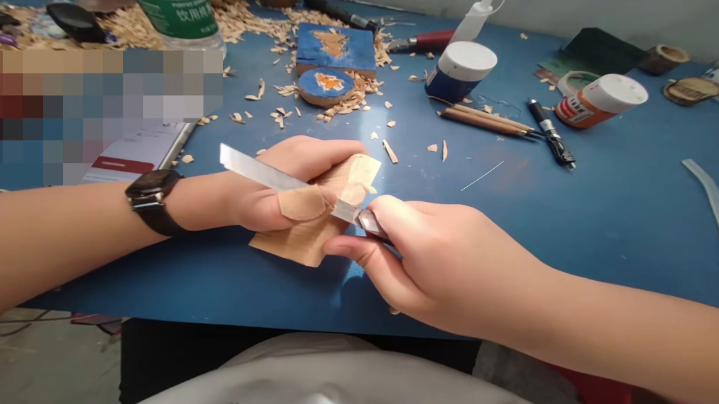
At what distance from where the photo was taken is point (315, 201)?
3.68 inches

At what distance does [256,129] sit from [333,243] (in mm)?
200

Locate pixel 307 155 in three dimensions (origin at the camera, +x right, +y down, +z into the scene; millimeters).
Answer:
(-32, -38, 131)

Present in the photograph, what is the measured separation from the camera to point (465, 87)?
273 millimetres

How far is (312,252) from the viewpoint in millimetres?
113

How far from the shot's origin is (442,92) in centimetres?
28.1

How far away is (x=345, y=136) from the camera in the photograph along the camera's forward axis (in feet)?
0.796

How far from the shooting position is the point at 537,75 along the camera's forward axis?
0.353 meters

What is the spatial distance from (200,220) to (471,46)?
1.187 feet

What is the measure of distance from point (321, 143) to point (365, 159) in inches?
1.24

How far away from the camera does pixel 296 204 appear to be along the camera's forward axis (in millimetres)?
92

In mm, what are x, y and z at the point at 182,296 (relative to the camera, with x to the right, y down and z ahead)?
(-138, 97, 159)

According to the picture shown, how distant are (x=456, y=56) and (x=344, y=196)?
0.269 m

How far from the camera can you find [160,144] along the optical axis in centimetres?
18.9

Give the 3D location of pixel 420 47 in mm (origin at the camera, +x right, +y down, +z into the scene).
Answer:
(88, -300, 321)

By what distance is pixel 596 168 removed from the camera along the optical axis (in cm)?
29.8

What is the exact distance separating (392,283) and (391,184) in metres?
0.143
